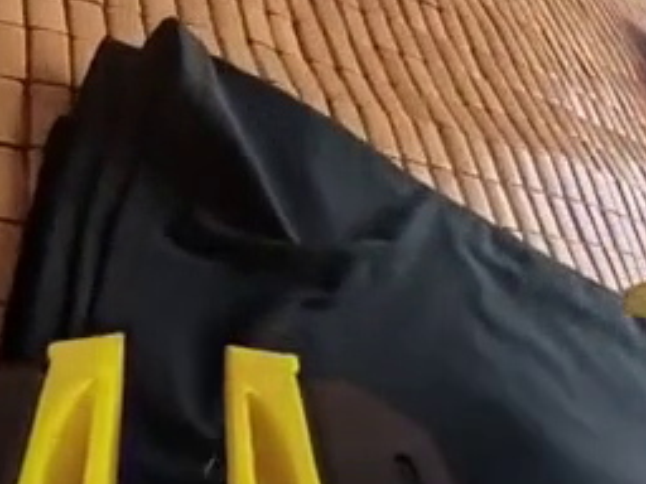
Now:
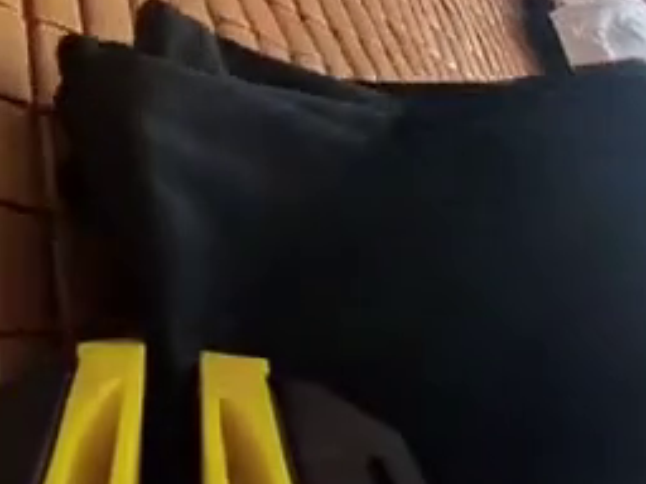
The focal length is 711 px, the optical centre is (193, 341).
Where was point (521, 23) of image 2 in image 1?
out of view
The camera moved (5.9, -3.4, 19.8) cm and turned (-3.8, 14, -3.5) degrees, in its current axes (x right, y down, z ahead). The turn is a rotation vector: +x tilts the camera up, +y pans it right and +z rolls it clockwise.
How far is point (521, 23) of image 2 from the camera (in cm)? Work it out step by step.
In image 1: out of view, so can't triangulate
Depth by eye ≈ 69.9 cm
